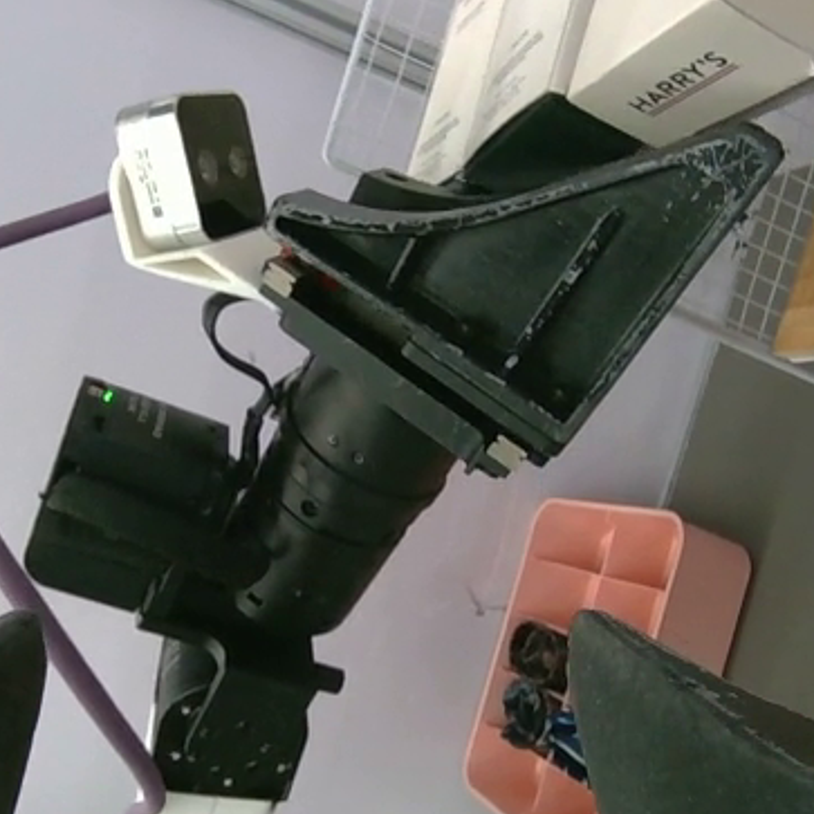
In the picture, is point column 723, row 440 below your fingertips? No.
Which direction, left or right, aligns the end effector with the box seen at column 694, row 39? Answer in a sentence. Relative to the gripper, the box seen at column 694, row 39 is on the right.
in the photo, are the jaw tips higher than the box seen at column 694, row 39 No.
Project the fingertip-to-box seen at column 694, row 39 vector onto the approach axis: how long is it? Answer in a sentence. Looking down the gripper's axis, the fingertips are behind the box seen at column 694, row 39 by 12.0 cm.
